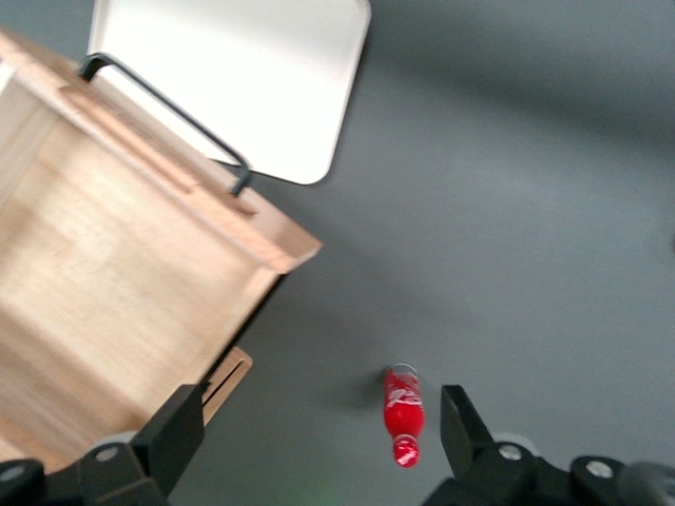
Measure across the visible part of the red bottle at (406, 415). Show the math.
True size ≈ 5.2 cm
Opposite edges: (383, 415), (424, 415)
Size in the image = 424 - 383 = 41 px
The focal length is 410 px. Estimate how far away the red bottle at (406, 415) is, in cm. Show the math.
Distance = focal length × true size / size in the image = 410 × 5.2 / 41 = 52.0 cm
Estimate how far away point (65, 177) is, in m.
0.406
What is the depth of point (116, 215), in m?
0.407
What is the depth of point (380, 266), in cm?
60.1
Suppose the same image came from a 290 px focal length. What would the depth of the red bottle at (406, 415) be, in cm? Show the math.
Distance = focal length × true size / size in the image = 290 × 5.2 / 41 = 36.8 cm
